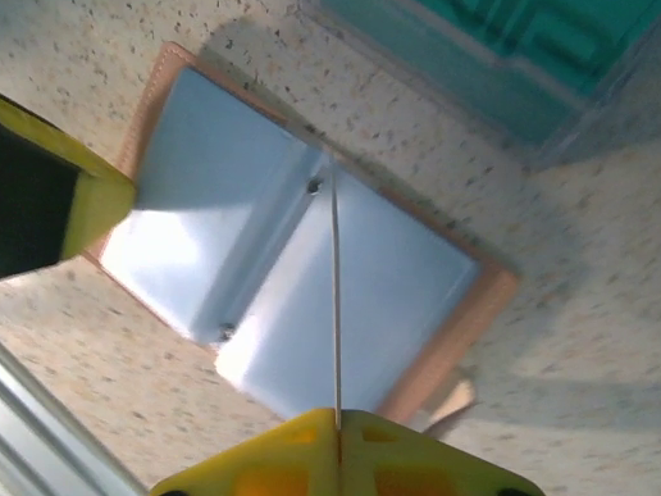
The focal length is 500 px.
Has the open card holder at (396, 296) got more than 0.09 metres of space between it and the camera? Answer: Yes
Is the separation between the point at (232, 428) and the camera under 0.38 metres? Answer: Yes
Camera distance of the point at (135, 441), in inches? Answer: 9.5 inches
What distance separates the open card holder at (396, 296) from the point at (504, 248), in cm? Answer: 4.1 centimetres
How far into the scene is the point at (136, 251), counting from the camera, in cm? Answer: 20.9 centimetres
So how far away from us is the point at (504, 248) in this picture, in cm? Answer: 17.3 centimetres
